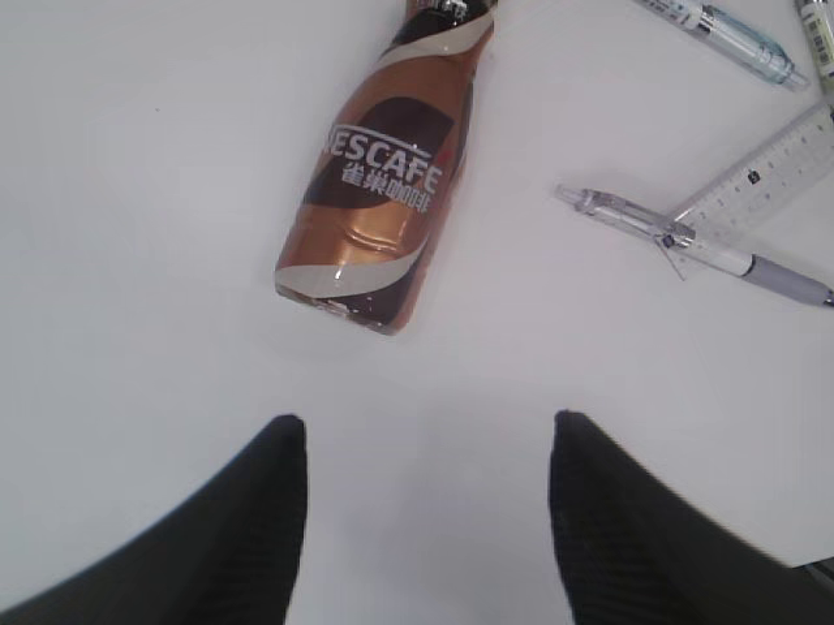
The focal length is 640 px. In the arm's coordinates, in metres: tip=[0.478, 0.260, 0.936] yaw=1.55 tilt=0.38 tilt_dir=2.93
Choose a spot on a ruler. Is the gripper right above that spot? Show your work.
Ruler: at (795, 159)
Spot straight below the gripper: (395, 361)
Error right in the image ≈ 0.184 m
Error up in the image ≈ 0.096 m
Image right, in the arm's axes = (cos(yaw), sin(yaw)) = (cos(1.55), sin(1.55)) = (0.021, 1.000)
Image up, in the arm's axes = (-sin(yaw), cos(yaw)) = (-1.000, 0.021)
Move = error right × image right + error up × image up = 0.184 × (0.021, 1.000) + 0.096 × (-1.000, 0.021) = (-0.092, 0.186) m
Target = tip + move = (0.478, 0.260) + (-0.092, 0.186) = (0.386, 0.446) m
Length of the move = √((-0.092)² + 0.186²) = 0.208 m
Lined up (within 0.02 m)? 0.208 ≥ 0.02, so no
